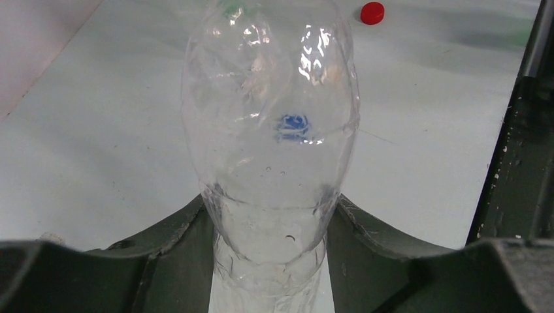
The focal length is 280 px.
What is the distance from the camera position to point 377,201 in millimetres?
308

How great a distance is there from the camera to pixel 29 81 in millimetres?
514

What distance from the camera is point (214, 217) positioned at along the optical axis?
123 millimetres

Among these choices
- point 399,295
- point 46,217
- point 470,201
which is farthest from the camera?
point 46,217

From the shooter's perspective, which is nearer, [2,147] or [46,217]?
[46,217]

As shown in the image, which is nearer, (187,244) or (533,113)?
(187,244)

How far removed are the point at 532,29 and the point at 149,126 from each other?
520 mm

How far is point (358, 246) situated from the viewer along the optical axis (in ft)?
0.283

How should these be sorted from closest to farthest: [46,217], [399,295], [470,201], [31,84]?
[399,295] < [470,201] < [46,217] < [31,84]

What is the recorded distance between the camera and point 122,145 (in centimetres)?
41.0

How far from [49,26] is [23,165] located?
267mm

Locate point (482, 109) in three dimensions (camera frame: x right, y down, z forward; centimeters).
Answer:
(23.5, -5.5, 32.1)

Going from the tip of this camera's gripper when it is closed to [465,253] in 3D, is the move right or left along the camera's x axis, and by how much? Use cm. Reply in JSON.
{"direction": "right", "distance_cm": 3.2}

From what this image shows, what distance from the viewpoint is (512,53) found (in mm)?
338

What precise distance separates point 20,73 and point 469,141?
2.348ft

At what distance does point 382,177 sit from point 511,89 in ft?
0.602

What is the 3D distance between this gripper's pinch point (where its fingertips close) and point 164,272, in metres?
0.087

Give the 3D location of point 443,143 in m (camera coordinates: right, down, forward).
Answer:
(0.187, -0.016, 0.316)

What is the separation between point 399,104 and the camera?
0.344 m

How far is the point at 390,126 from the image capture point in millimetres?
336

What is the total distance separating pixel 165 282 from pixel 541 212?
0.347 m

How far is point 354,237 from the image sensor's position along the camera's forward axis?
0.294 ft

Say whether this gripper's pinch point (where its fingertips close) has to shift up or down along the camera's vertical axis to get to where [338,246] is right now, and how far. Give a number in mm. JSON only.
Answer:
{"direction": "down", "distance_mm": 18}

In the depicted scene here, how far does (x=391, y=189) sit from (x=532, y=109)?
0.178m

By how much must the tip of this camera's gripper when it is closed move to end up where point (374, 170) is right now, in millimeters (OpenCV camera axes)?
(111, -2, 172)

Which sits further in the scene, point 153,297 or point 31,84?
point 31,84

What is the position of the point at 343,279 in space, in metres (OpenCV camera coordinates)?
(0.024, 0.045, 0.104)
